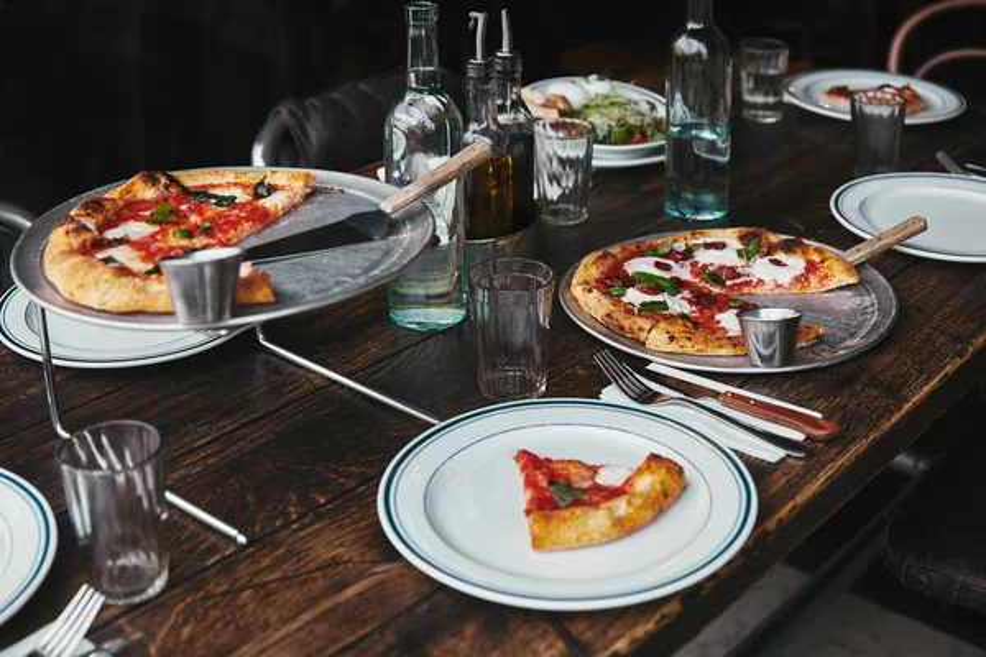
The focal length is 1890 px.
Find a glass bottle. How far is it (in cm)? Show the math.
Position in the image: (485, 128)
Edges: (477, 12), (492, 237)
Span in pixels = √((492 − 477)² + (237 − 12)²) = 225 px
Physical span ≈ 20.4 cm
Depth = focal length × physical span / span in pixels = 1890 × 20.4 / 225 = 171.4 cm
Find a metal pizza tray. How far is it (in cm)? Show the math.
Position in the image: (283, 271)
Edges: (20, 284), (431, 235)
Span in pixels = √((431 − 20)² + (284 − 235)²) = 414 px
Physical span ≈ 30.7 cm
Depth = focal length × physical span / span in pixels = 1890 × 30.7 / 414 = 140.2 cm
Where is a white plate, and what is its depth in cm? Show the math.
Position in the image: (488, 518)
Edges: (380, 501), (755, 511)
Span in pixels = √((755 − 380)² + (511 − 501)²) = 375 px
Physical span ≈ 26.7 cm
Depth = focal length × physical span / span in pixels = 1890 × 26.7 / 375 = 134.6 cm
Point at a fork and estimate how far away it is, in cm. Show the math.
Position in the image: (653, 396)
Edges: (594, 358), (807, 454)
Span in pixels = √((807 − 594)² + (454 − 358)²) = 234 px
Physical span ≈ 19.0 cm
Depth = focal length × physical span / span in pixels = 1890 × 19.0 / 234 = 153.5 cm
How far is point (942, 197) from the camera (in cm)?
196.8
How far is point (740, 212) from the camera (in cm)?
194.6
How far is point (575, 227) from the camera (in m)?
1.899
